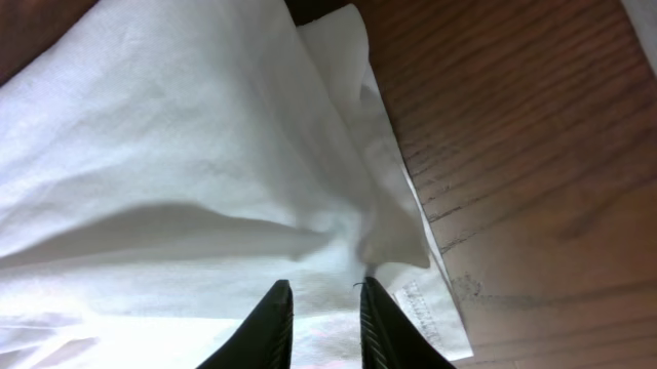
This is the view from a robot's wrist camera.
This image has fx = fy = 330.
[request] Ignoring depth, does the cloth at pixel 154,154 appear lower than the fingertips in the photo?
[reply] No.
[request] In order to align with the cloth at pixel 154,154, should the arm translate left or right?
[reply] Hmm, left.
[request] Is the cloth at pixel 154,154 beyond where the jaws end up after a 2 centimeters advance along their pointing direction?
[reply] Yes
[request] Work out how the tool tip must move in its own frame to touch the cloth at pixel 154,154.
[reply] You'd move 7.0 centimeters to the left, 2.6 centimeters up and 5.5 centimeters forward.
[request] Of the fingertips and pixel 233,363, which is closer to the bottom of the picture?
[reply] Pixel 233,363 is closer to the bottom edge than the fingertips.
